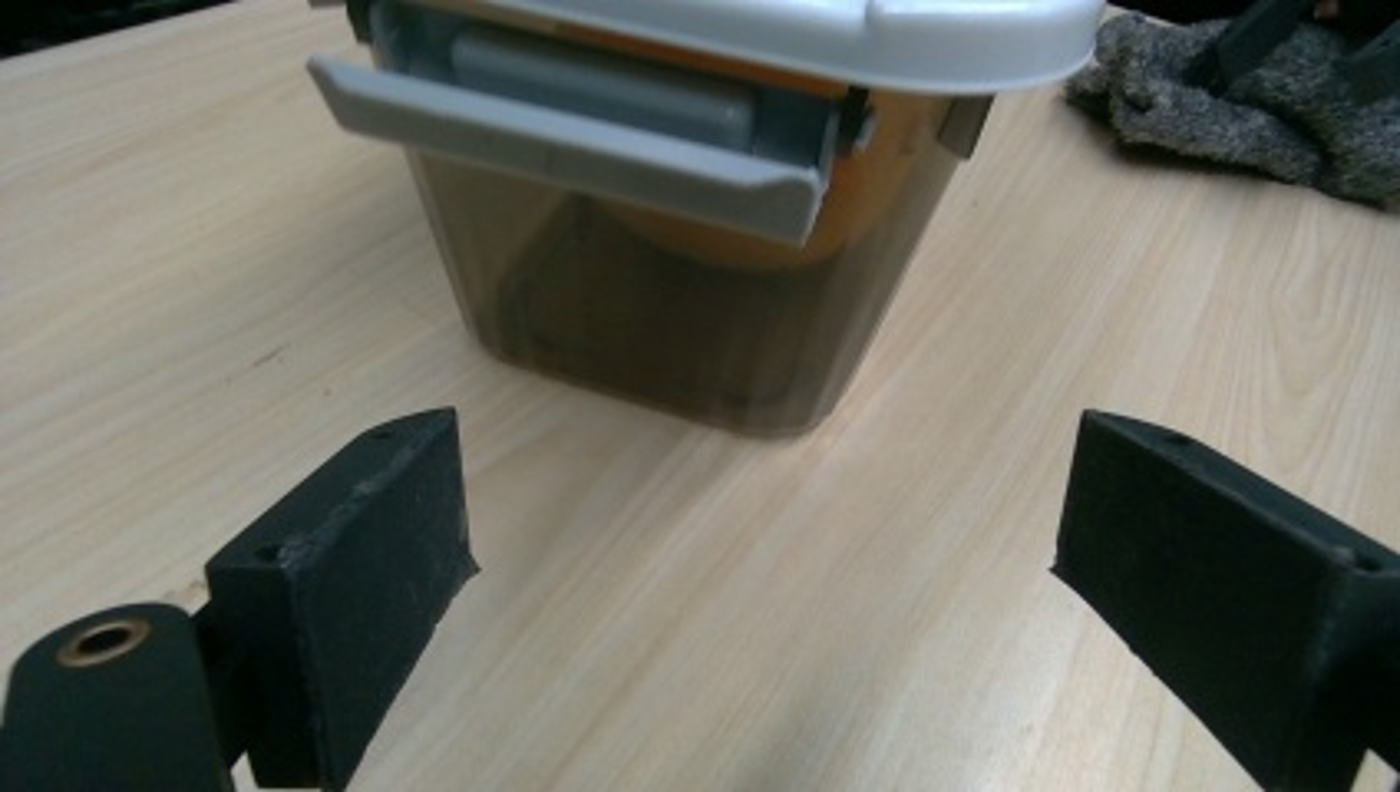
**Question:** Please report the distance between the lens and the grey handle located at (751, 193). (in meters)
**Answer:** Its depth is about 0.113 meters.

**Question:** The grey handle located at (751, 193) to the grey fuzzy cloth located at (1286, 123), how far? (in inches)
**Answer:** Best guess: 14.6 inches.

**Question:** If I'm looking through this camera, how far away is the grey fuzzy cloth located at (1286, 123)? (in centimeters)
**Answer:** It's 34.3 centimeters away.

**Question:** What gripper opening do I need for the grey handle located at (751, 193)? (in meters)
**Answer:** The grey handle located at (751, 193): about 0.012 meters.

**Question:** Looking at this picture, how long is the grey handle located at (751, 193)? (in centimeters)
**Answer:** I'd say 8.8 centimeters.

